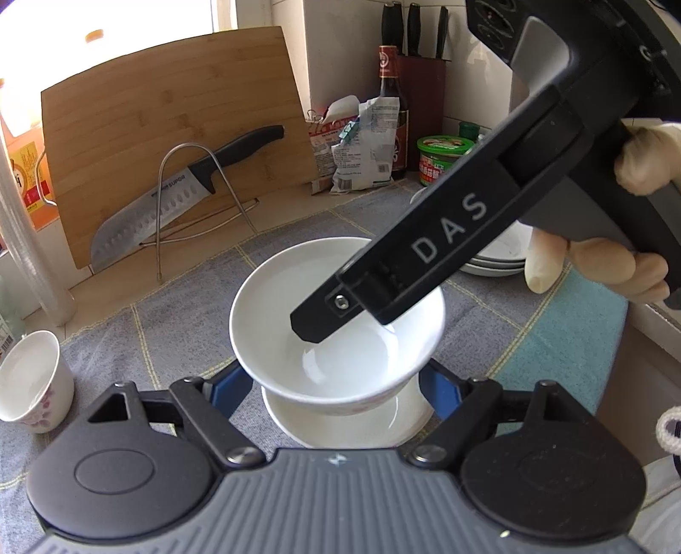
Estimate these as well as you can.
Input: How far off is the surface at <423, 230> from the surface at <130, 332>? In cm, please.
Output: 33cm
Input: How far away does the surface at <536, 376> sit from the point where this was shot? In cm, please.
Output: 23cm
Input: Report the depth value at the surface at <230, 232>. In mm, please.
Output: 425mm
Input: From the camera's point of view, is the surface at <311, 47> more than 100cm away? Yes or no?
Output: No
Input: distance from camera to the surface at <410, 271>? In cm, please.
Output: 7cm
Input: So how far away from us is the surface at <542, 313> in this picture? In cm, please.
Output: 28cm
